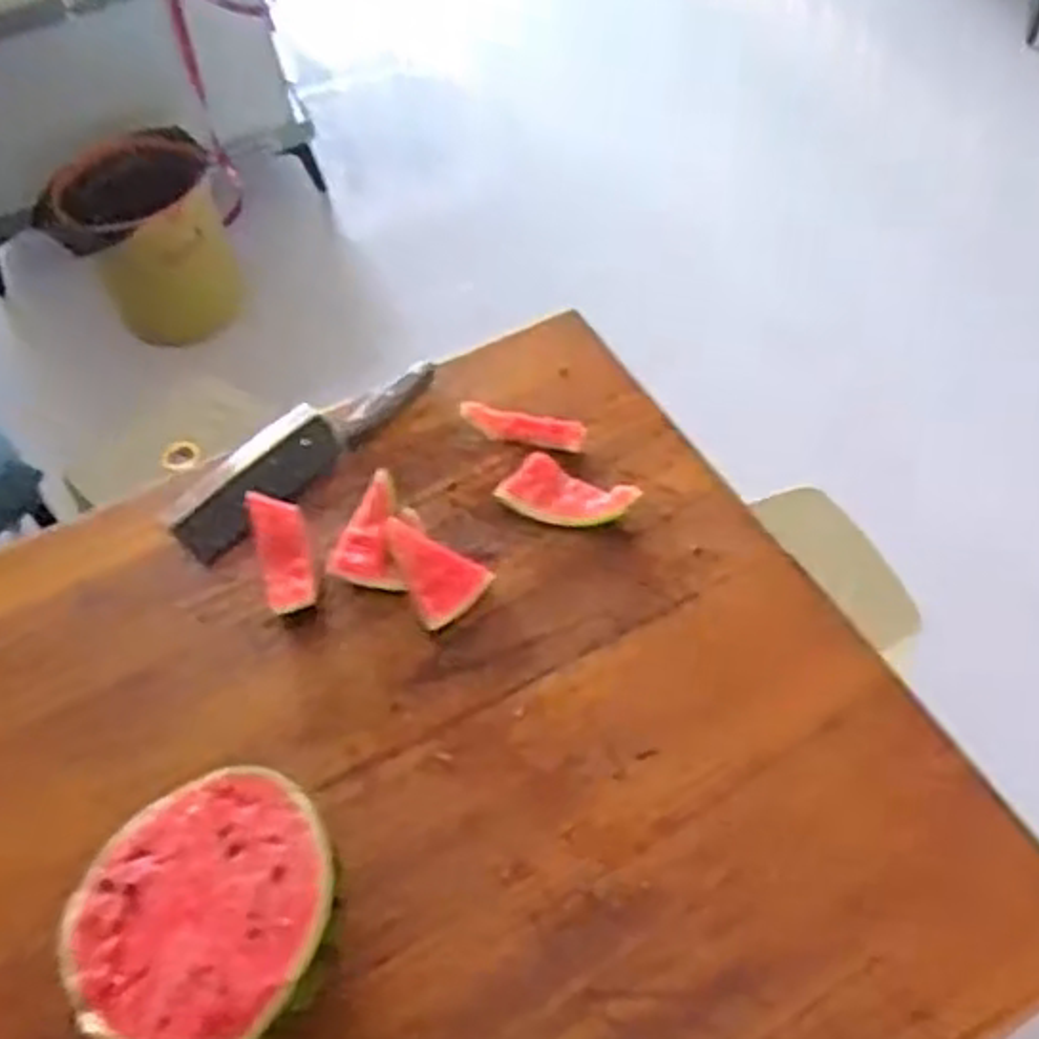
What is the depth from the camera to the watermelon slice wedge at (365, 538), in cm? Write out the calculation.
Opposite edges: (377, 469), (390, 592)
Actual span across the view ≈ 11.1 cm
Apparent span = √((390 − 377)² + (592 − 469)²) = 124 px
Focal length ≈ 1090 px
Depth = focal length × actual span / apparent span = 1090 × 11.1 / 124 = 97.6 cm
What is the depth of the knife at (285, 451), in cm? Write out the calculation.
Opposite edges: (188, 553), (431, 361)
Actual span across the view ≈ 29.5 cm
Apparent span = √((431 − 188)² + (553 − 361)²) = 310 px
Depth = focal length × actual span / apparent span = 1090 × 29.5 / 310 = 103.7 cm
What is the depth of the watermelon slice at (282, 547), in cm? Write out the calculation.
Opposite edges: (262, 494), (288, 616)
Actual span across the view ≈ 11.0 cm
Apparent span = √((288 − 262)² + (616 − 494)²) = 125 px
Depth = focal length × actual span / apparent span = 1090 × 11.0 / 125 = 95.9 cm
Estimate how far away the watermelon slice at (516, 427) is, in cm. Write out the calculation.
Opposite edges: (459, 413), (587, 436)
Actual span across the view ≈ 12.3 cm
Apparent span = √((587 − 459)² + (436 − 413)²) = 130 px
Depth = focal length × actual span / apparent span = 1090 × 12.3 / 130 = 103.1 cm
